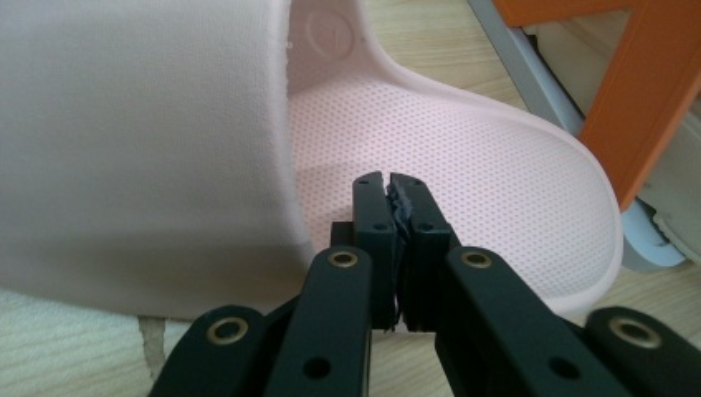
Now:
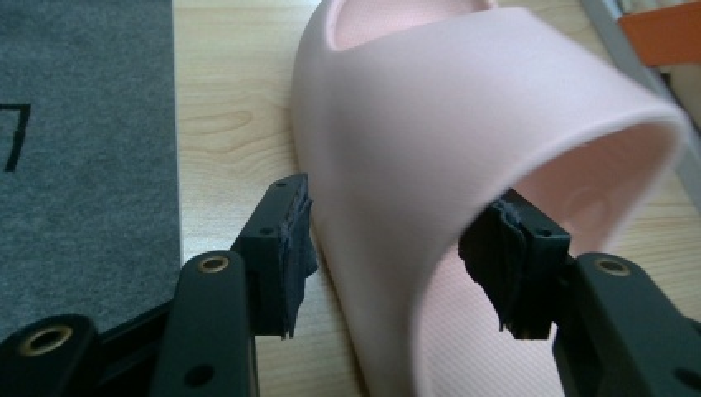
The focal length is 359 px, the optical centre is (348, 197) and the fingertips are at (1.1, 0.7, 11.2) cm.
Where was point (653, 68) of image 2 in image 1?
[518, 29]
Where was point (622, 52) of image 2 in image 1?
[491, 20]
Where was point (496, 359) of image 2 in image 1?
out of view
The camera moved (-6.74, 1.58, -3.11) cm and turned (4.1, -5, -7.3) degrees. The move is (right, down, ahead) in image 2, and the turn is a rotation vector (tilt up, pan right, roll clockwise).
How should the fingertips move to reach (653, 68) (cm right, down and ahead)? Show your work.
In image 1: (518, 29)
Lens distortion: small
With the camera's turn undone = (518, 29) rotated by (-4.1, 5, 7.3) degrees = (572, 77)
Shift in x = 572 - 653 = -81 px
Pixels from centre = 572 - 348 = 224 px
Depth = (focal length · move right - pixels from centre · move ahead) / shift = (359 · (-6.74) - 224 · (-3.11)) / (-81) = (-2419.66 - (-696.64)) / (-81) = -1723.02 / (-81) = 21.3 cm
Right of the camera ≈ 18.3 cm
Down from the camera ≈ -7.7 cm
From the fingertips = (right, down, depth) - fingertips = (18.3, -7.7, 21.3) - (1.1, 0.7, 11.2) = (17.2, -8.4, 10.1) cm
Between the fingers? no
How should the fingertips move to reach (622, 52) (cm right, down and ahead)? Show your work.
In image 1: (491, 20)
Lens distortion: small
With the camera's turn undone = (491, 20) rotated by (-4.1, 5, 7.3) degrees = (544, 66)
Shift in x = 544 - 622 = -78 px
Pixels from centre = 544 - 348 = 196 px
Depth = (focal length · move right - pixels from centre · move ahead) / shift = (359 · (-6.74) - 196 · (-3.11)) / (-78) = (-2419.66 - (-609.56)) / (-78) = -1810.1 / (-78) = 23.2 cm
Right of the camera ≈ 17.9 cm
Down from the camera ≈ -9.5 cm
From the fingertips = (right, down, depth) - fingertips = (17.9, -9.5, 23.2) - (1.1, 0.7, 11.2) = (16.8, -10.2, 12.0) cm
Between the fingers? no
